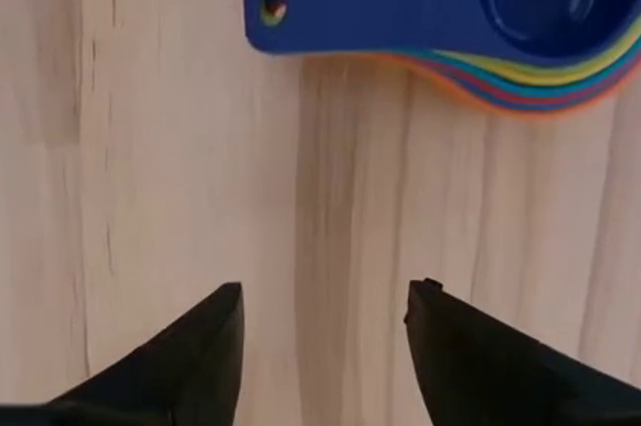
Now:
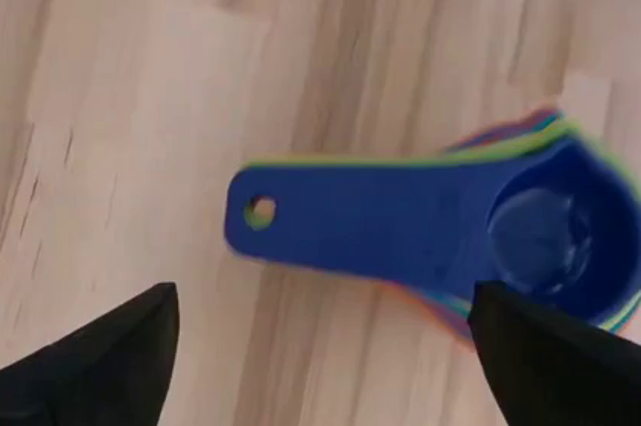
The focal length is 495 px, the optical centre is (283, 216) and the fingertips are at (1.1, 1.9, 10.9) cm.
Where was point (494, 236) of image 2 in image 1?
out of view
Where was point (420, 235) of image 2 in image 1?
[415, 1]
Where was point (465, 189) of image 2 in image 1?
out of view
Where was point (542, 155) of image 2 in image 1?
out of view
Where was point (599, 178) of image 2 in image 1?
out of view
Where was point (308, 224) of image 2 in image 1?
[317, 13]
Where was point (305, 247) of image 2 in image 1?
[318, 34]
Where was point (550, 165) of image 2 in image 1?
out of view
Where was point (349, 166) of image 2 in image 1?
out of view
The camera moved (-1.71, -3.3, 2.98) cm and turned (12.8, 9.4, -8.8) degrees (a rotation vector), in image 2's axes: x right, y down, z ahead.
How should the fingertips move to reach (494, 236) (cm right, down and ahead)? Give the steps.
In image 1: out of view, so can't triangulate
Estimated depth ≈ 15.9 cm
Right of the camera = (x − centre x) × depth / focal length = (494 − 283) × 15.9 / 495 = 6.8 cm
Down from the camera = (y − centre y) × depth / focal length = (236 − 216) × 15.9 / 495 = 0.6 cm
From the fingertips = (right, down, depth) − fingertips = (6.8, 0.6, 15.9) − (1.1, 1.9, 10.9) = (5.7, -1.3, 5.0) cm
Would closing now pinch that exact spot? no
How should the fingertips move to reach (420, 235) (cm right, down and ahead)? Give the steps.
In image 1: (415, 1)
Lens distortion: small
Without the rotation = (415, 1) rotated by (-12.8, -9.4, 8.8) degrees = (346, 141)
Shift in y = 141 − 235 = -94 px
Pixels from centre = 141 − 216 = -75 px
Depth = (focal length × move down − pixels from centre × move ahead) / shift = (495 × (-3.3) − (-75) × 2.98) / (-94) = (-1633.5 − (-223.5)) / (-94) = -1410 / (-94) = 15.0 cm
Right of the camera = (x − centre x) × depth / focal length = (420 − 283) × 15.0 / 495 = 4.2 cm
Down from the camera = (y − centre y) × depth / focal length = (235 − 216) × 15.0 / 495 = 0.6 cm
From the fingertips = (right, down, depth) − fingertips = (4.2, 0.6, 15.0) − (1.1, 1.9, 10.9) = (3.1, -1.3, 4.1) cm
Would closing now pinch that exact spot? no
